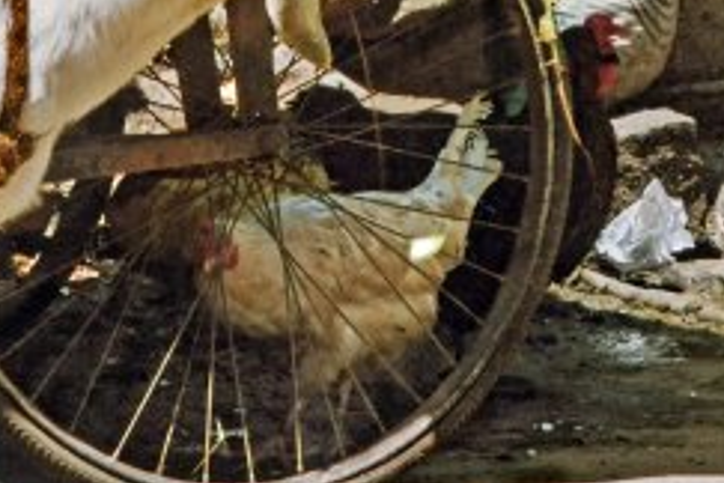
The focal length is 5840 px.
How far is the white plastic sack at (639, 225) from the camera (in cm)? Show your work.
Edge pixels: (680, 199), (611, 268)
True size ≈ 27.2 cm
Apparent size = √((680 - 611)² + (268 - 199)²) = 98 px
Distance from the camera = focal length · true size / apparent size = 5840 · 27.2 / 98 = 1620.9 cm
